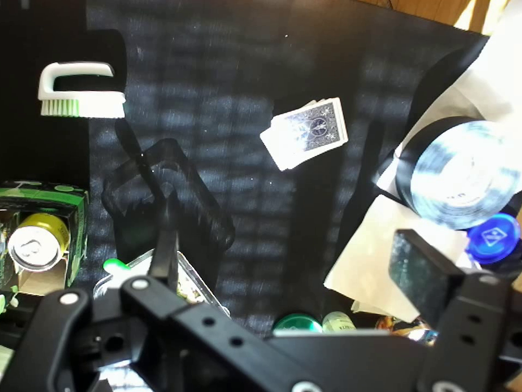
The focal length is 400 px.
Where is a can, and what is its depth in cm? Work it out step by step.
Location: (38, 240)
Edge pixels: (22, 266), (56, 216)
Span in pixels = √((56 - 22)² + (266 - 216)²) = 60 px
True span ≈ 6.6 cm
Distance = focal length · true span / span in pixels = 400 · 6.6 / 60 = 44.0 cm
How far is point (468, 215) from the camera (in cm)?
61.1
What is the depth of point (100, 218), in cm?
59.6
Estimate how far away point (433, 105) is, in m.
0.578
